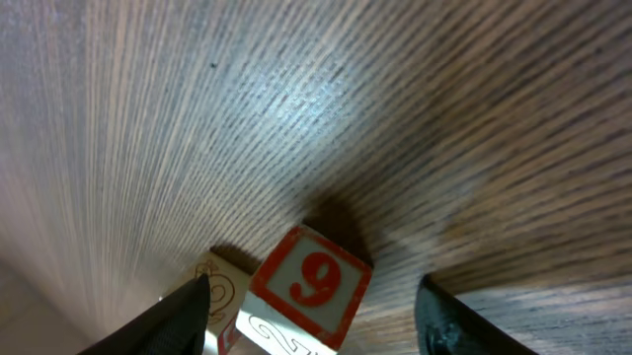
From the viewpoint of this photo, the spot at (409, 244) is 0.09m away.
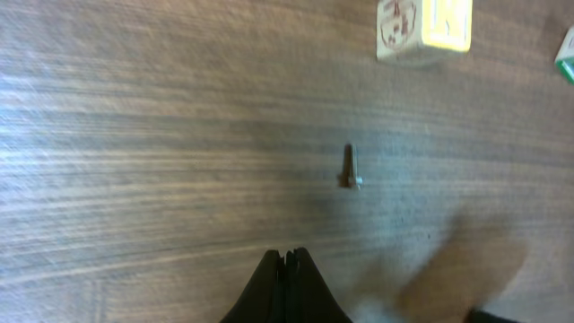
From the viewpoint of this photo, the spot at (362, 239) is 0.16m away.
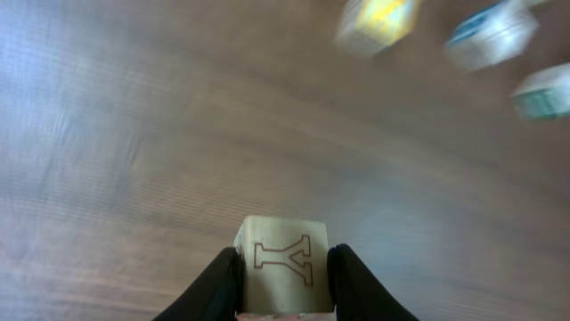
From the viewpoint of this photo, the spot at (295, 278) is 0.09m away.
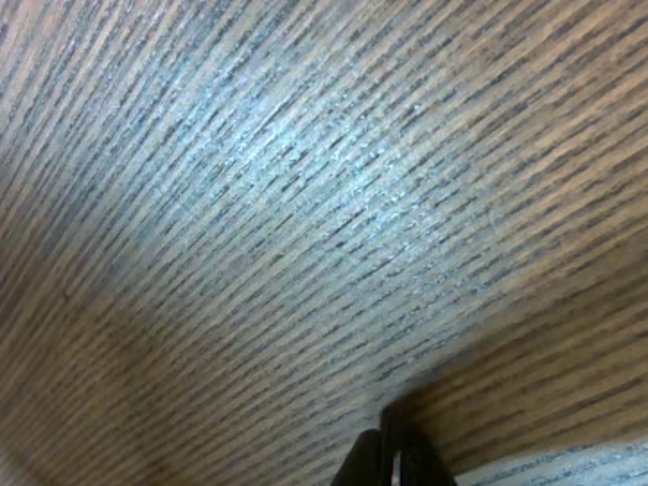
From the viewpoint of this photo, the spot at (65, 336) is 0.13m away.
